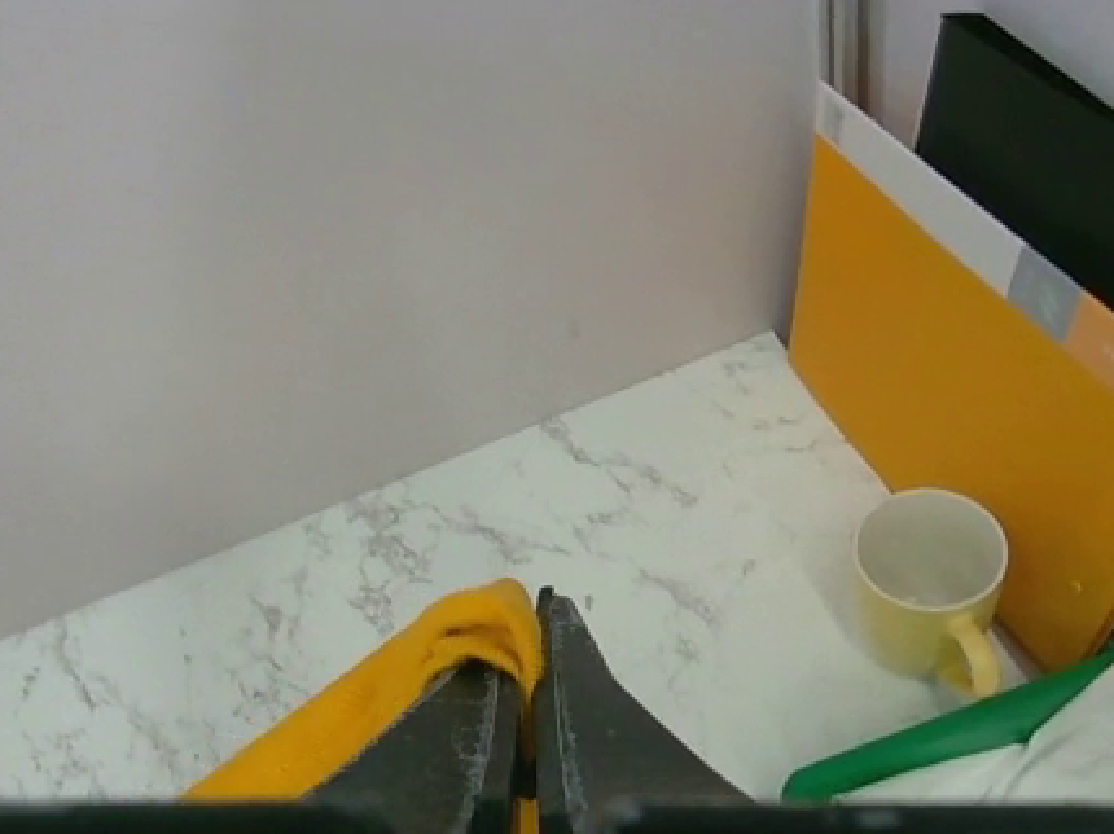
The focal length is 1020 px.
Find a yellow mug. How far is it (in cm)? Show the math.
Location: (928, 550)
Opposite edges: (922, 673), (934, 487)
Size in pixels = sqrt((934 - 922)**2 + (673 - 487)**2) = 186 px
Real size ~ 10.9 cm
Depth = focal length * real size / size in pixels = 1020 * 10.9 / 186 = 59.8 cm
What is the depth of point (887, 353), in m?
0.65
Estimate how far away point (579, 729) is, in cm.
9.3
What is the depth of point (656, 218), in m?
0.71
